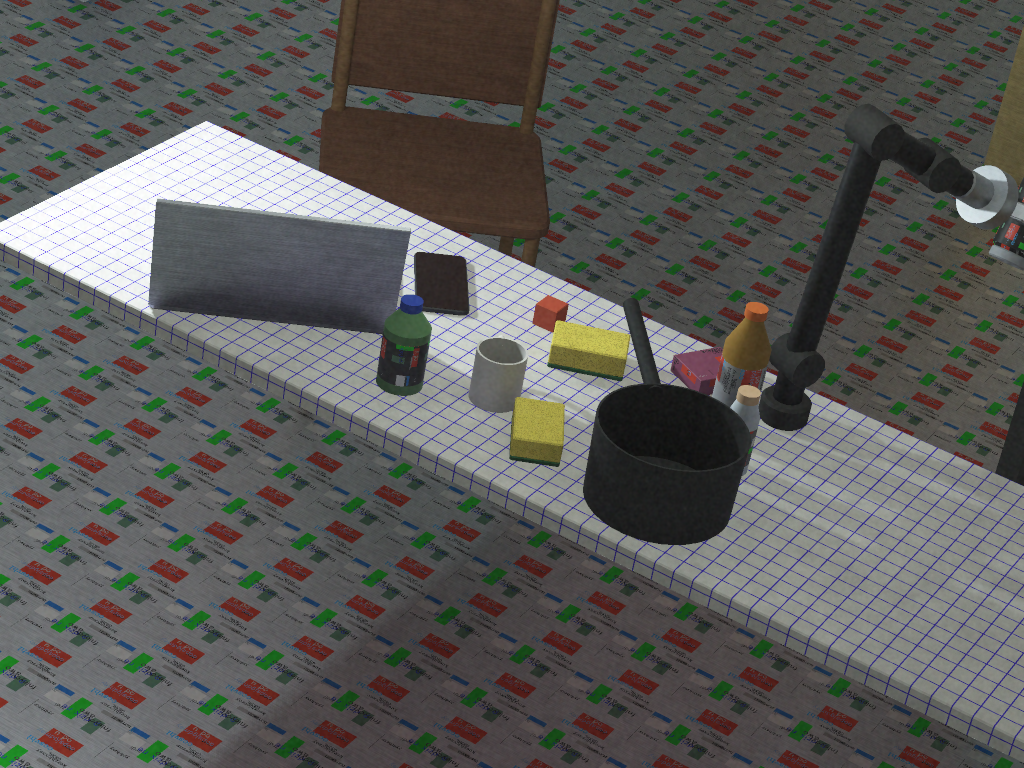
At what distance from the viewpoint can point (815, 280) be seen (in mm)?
3372

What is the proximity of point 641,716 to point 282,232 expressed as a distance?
134.0 cm

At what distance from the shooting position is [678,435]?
3.34 m

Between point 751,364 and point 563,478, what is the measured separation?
11.76 inches

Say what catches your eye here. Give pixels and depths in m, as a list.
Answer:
- mug [498, 374]: 3.364 m
- pot [664, 441]: 3.344 m

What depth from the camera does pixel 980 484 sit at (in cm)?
343.3

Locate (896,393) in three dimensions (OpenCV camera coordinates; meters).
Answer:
(0.812, 0.020, 5.365)

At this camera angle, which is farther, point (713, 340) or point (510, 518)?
point (713, 340)

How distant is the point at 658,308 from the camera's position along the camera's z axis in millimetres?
5513

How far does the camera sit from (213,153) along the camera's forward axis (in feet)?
12.76

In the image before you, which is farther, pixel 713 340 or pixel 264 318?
pixel 713 340

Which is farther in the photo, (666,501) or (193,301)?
(193,301)

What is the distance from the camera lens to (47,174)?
5593mm

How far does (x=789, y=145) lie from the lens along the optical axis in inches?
248.03

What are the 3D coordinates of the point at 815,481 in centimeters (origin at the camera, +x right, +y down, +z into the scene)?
(40.3, 13.0, 337.6)

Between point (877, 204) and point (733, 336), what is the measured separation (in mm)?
2823

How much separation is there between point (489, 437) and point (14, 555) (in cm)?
139.3

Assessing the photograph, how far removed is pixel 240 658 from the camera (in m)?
4.29
